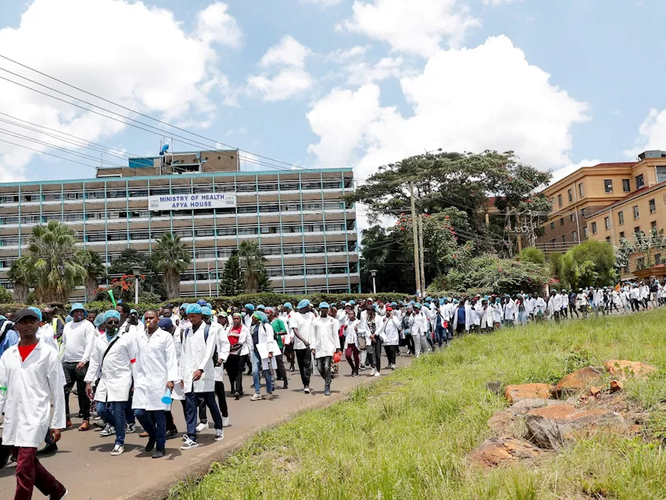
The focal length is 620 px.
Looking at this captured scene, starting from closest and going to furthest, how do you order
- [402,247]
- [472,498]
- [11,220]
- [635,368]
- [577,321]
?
[472,498], [635,368], [577,321], [402,247], [11,220]

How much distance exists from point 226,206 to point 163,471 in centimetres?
5731

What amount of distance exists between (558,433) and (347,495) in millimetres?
2298

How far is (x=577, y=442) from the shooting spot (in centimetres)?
563

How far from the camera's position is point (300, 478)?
5.45 m

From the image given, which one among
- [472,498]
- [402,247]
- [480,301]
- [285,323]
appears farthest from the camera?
[402,247]

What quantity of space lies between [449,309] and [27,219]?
2064 inches

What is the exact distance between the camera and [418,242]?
43.1 meters

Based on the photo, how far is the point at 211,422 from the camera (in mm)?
9473

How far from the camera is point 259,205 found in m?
63.6

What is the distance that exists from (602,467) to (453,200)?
4487 centimetres

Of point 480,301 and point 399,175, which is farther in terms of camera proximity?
point 399,175

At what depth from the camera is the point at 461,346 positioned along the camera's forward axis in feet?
53.7

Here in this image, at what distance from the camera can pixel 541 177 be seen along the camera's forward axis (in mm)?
51146

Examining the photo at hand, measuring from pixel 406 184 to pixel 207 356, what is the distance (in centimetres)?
4182

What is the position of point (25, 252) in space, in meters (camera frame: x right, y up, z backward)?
(-29.56, -0.24, -57.64)

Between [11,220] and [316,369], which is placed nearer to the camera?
[316,369]

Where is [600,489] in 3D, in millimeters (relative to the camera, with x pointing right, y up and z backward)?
(1952, -1750, -4696)

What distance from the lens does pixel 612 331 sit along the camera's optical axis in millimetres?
14672

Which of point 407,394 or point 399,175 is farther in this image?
point 399,175

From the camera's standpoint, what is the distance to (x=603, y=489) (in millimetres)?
4665

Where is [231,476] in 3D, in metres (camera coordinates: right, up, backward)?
(-0.96, -2.14, -5.81)

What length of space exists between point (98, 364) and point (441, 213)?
127 ft
